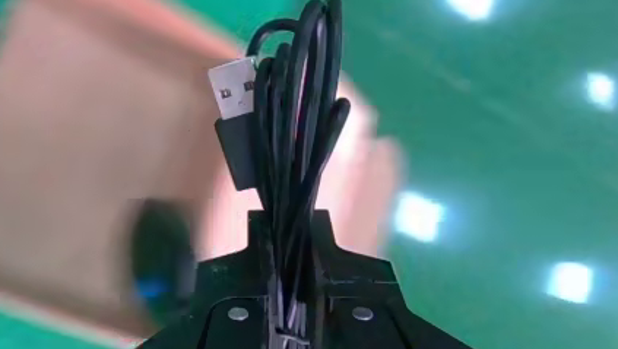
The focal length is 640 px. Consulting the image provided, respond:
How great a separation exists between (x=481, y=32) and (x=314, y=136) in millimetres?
626

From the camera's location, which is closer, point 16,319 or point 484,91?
point 16,319

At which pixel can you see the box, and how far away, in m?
(67, 192), 0.434 m

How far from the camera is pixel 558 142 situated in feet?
2.665

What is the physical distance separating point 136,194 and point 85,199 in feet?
0.128

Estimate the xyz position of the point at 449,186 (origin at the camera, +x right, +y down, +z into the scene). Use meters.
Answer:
(0.145, 0.014, 0.686)

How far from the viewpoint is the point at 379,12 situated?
63.4 centimetres

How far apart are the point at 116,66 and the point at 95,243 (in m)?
0.130

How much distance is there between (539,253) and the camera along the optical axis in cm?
78.1

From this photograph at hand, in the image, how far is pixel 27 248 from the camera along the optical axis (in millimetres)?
414

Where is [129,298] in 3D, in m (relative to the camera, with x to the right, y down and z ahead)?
(-0.133, 0.092, 0.455)

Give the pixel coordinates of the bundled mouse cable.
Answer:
[295, 151]

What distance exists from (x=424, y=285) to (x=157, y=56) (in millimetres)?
355

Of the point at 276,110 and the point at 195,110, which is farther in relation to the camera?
the point at 195,110

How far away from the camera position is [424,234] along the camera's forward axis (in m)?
0.660

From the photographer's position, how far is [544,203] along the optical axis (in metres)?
0.789

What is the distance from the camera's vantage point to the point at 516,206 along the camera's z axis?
29.71 inches

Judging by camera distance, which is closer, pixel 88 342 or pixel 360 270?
pixel 360 270

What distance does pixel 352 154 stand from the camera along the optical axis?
0.604 meters
